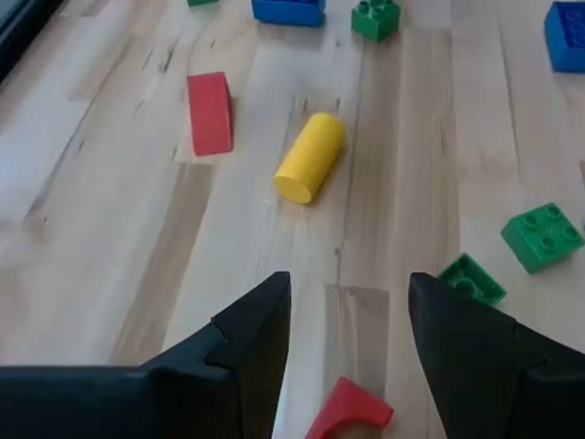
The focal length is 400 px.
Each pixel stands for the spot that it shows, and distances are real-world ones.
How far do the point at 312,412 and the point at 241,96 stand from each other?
0.249 metres

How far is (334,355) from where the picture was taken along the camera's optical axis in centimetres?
22.6

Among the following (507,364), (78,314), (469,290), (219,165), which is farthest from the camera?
(219,165)

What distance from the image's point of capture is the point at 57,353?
0.245m

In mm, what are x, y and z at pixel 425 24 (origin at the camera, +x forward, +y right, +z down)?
(362, 125, -182)

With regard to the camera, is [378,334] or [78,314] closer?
[378,334]

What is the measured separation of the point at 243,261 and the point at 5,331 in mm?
154

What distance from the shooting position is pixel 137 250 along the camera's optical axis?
0.900ft

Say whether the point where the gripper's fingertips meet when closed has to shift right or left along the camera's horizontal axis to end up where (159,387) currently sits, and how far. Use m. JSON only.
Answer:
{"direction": "left", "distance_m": 0.029}

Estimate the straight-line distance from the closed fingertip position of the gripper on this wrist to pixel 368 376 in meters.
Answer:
0.131

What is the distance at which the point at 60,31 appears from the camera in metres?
0.410

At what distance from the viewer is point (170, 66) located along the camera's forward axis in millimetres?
367

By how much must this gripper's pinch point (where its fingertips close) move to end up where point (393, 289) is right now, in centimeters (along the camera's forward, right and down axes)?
(13.3, 4.6, 2.3)

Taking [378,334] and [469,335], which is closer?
[469,335]

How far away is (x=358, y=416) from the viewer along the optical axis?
0.605 ft

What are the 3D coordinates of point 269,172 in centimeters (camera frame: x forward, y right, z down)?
(29.5, -1.6, -3.5)

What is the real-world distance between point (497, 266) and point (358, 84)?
18.5 centimetres

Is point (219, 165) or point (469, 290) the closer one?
point (469, 290)

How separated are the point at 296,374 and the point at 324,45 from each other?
0.284 m

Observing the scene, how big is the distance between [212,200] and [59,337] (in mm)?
128

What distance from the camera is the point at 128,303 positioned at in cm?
25.6

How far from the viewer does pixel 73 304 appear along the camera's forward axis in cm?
26.0

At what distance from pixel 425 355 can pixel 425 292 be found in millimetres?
15

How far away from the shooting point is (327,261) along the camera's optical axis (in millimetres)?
256

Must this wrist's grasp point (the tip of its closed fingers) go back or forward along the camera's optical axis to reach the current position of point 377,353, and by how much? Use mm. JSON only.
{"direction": "forward", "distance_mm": 115}

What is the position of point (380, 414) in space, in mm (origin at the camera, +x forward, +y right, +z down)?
(183, 42, 92)

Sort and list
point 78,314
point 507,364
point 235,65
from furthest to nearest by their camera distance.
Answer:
1. point 235,65
2. point 78,314
3. point 507,364
